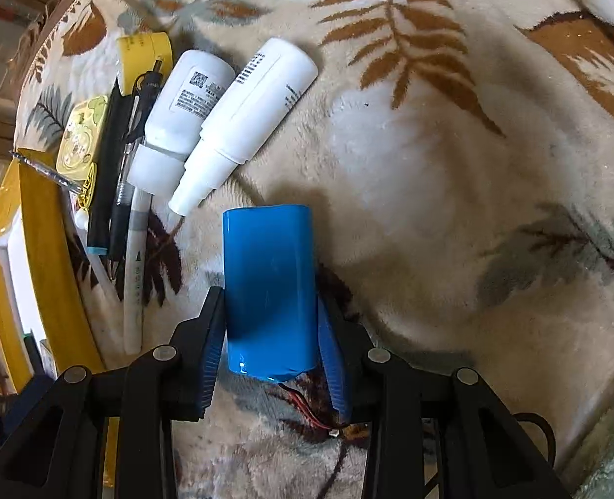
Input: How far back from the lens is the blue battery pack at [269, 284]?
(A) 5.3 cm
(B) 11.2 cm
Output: (B) 11.2 cm
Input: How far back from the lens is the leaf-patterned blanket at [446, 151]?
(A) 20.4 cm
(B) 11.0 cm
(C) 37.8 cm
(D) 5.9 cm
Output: (B) 11.0 cm
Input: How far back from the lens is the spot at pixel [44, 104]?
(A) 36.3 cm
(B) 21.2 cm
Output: (B) 21.2 cm
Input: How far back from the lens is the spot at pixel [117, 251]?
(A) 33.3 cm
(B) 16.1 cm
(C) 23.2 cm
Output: (B) 16.1 cm
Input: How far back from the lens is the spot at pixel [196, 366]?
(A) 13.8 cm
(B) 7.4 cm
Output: (B) 7.4 cm
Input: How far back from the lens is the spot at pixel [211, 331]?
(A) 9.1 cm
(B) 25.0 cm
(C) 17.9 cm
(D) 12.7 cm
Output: (A) 9.1 cm
